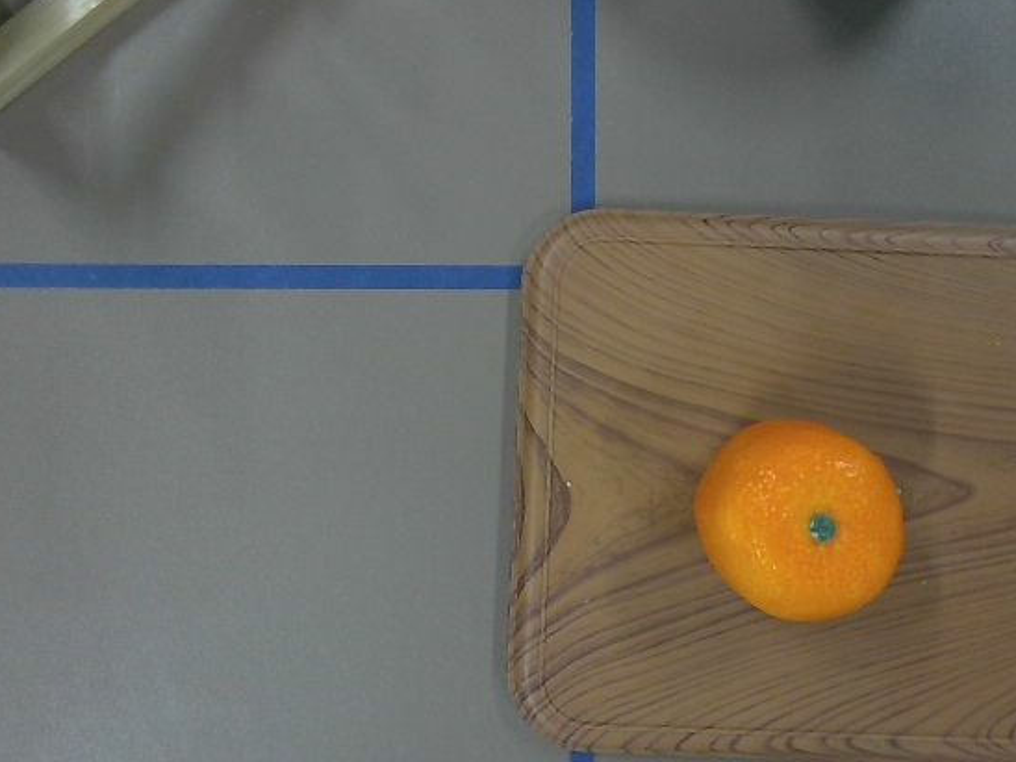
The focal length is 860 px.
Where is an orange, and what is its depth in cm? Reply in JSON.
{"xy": [800, 518], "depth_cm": 29.8}
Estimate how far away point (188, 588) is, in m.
0.35
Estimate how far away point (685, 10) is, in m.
0.36
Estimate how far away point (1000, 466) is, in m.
0.34
